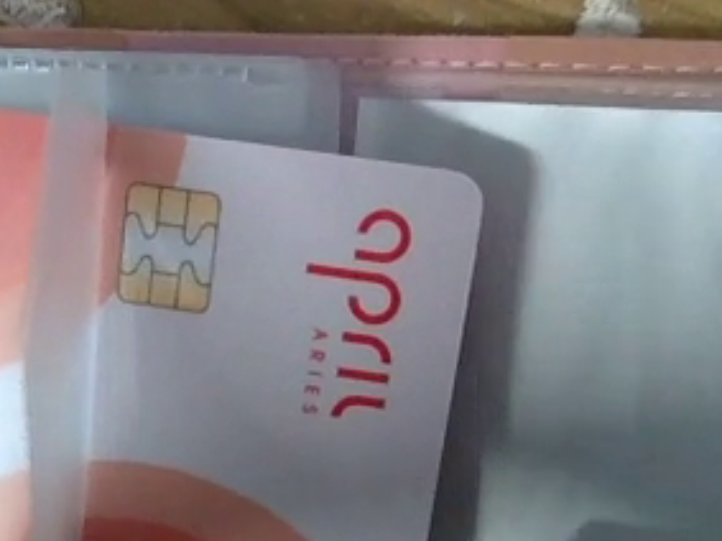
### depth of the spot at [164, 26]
Its depth is about 4.5 inches.

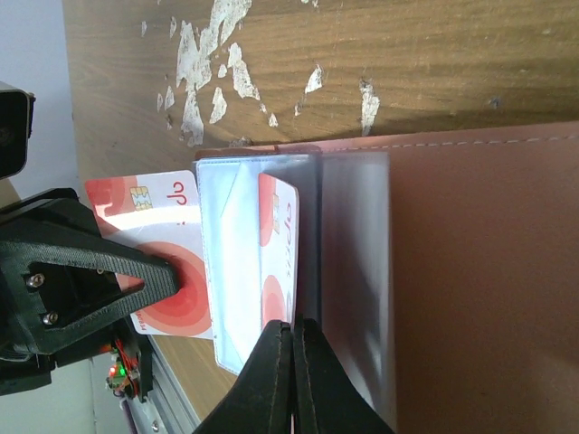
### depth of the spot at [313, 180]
Its depth is about 4.4 inches.

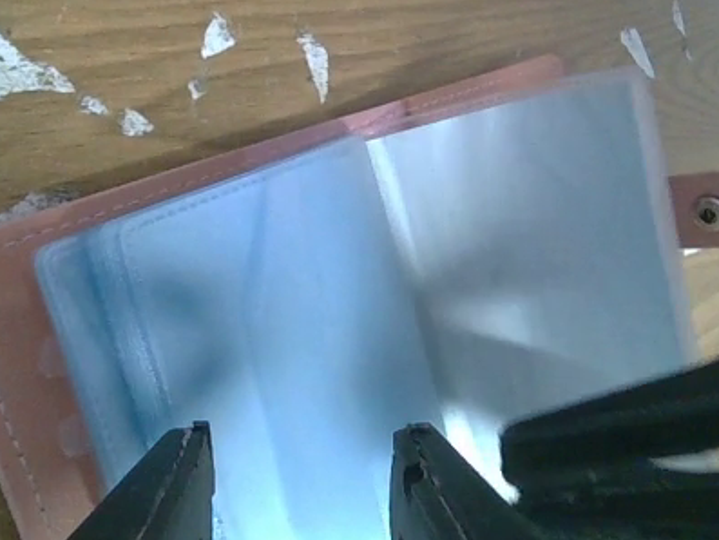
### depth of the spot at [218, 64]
Its depth is about 5.2 inches.

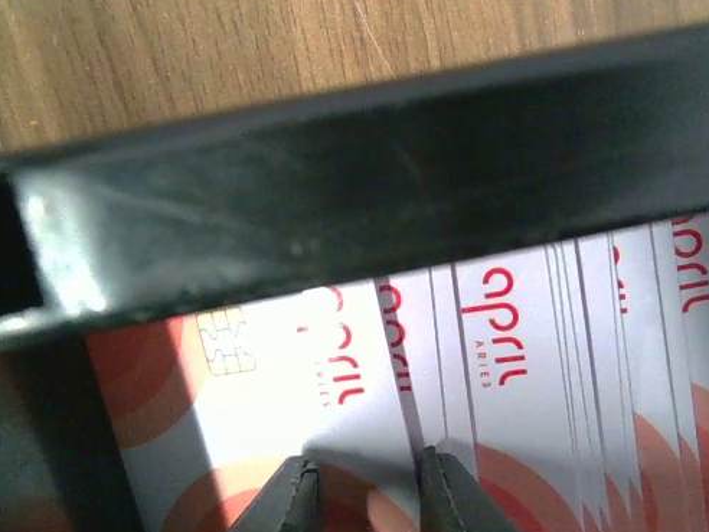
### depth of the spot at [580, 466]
Its depth is about 3.6 inches.

